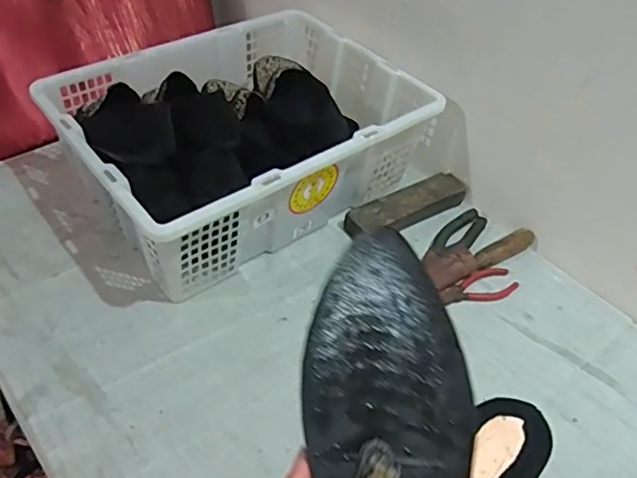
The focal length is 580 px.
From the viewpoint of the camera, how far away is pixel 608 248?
763 millimetres

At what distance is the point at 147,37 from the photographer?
103.3cm

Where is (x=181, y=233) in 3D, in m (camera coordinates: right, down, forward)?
(-0.150, -0.006, 0.620)

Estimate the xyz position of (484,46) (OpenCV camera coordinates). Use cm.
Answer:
(22.4, -26.0, 80.0)

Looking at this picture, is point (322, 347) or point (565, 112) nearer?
point (322, 347)

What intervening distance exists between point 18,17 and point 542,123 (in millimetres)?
797

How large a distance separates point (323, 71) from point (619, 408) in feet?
2.18

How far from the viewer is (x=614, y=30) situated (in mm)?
671

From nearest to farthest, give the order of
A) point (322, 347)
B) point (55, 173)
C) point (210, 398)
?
point (322, 347) < point (210, 398) < point (55, 173)

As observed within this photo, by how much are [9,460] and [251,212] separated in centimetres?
76.0

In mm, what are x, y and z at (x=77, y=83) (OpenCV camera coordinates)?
(-337, -217, 789)

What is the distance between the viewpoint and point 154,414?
0.62m

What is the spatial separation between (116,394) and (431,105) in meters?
0.55

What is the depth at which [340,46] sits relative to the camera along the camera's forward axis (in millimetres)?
947

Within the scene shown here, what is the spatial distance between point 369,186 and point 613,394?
0.42m

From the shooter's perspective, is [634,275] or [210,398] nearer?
[210,398]

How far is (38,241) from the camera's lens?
30.35 inches

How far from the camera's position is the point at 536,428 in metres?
0.44

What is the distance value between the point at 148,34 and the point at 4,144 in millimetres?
317

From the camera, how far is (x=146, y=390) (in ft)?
2.09

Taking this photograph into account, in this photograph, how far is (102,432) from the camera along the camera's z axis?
1.940 feet

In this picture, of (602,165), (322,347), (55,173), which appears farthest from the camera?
(55,173)

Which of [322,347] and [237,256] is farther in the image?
[237,256]
